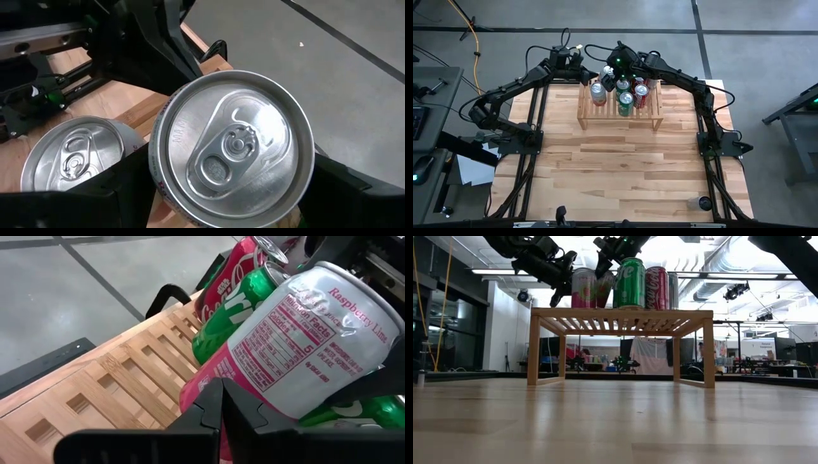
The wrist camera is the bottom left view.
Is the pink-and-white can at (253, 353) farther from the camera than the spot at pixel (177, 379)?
no
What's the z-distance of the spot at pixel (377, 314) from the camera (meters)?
It's about 0.102 meters away.
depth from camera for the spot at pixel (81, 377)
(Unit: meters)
The depth is 0.160 meters.
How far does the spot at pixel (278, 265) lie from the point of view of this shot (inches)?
The spot at pixel (278, 265) sits about 7.5 inches away.
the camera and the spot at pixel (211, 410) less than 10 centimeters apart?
yes
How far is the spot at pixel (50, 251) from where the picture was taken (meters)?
Somewhere near 1.496 meters.
